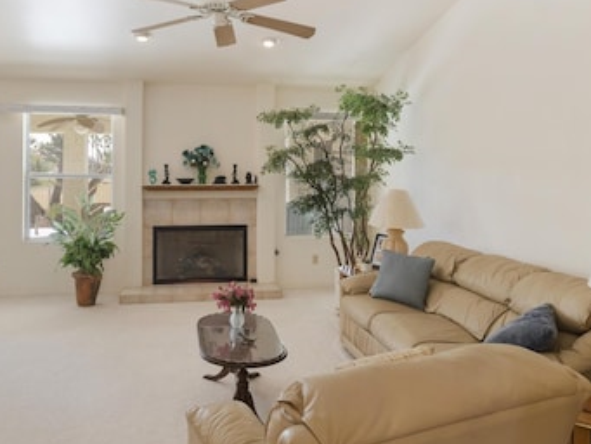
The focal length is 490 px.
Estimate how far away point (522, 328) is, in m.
2.373
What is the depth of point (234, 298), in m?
3.127
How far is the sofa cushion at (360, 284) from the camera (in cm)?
399.0
